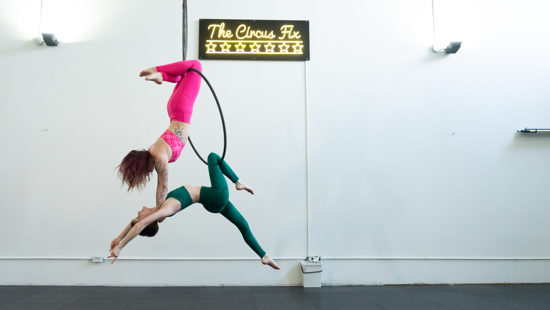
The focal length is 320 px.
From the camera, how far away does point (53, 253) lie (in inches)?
172

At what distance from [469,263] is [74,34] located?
6750 mm

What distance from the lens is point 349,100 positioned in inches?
189

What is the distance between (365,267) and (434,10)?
4.08m

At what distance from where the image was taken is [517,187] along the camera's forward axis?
482cm

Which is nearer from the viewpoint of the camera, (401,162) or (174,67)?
(174,67)

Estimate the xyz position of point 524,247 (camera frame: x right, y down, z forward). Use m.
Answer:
(3.72, 1.37, 4.73)

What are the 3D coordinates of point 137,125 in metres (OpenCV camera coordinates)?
(-2.01, -0.44, 4.62)

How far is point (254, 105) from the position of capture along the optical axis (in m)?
4.71

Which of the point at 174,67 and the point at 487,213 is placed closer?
the point at 174,67

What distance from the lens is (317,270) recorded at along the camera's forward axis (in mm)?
4363

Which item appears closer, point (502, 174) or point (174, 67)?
point (174, 67)

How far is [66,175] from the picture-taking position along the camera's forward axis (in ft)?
14.9

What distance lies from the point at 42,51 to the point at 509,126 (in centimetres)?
712

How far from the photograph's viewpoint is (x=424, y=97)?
16.0 feet

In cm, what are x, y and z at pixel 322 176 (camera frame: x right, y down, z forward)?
(70, 31, 468)

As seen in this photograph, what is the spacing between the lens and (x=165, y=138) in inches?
104

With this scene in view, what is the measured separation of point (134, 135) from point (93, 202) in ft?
3.65

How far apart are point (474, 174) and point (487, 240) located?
98 cm

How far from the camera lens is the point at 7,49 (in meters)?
4.68

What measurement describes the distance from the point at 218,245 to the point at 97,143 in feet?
7.48
